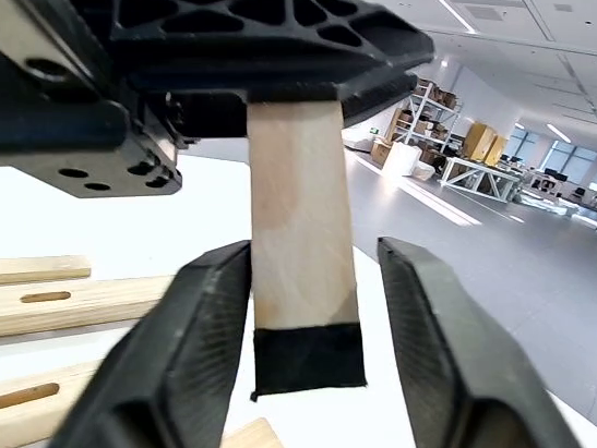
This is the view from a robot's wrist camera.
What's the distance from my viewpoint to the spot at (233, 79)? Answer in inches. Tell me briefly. About 3.5 in from the camera.
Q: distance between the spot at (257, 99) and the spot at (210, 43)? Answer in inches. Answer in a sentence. The distance is about 0.7 in.
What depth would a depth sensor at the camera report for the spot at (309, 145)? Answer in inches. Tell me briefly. Approximately 3.8 in.
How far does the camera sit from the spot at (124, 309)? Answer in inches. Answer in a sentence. It's about 11.1 in away.
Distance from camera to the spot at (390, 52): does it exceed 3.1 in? yep
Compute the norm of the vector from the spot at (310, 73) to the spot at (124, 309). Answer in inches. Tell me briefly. Approximately 10.4 in.
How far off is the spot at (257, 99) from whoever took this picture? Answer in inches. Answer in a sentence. The depth is 3.7 in.
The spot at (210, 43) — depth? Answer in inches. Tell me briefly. Estimated at 3.4 in.
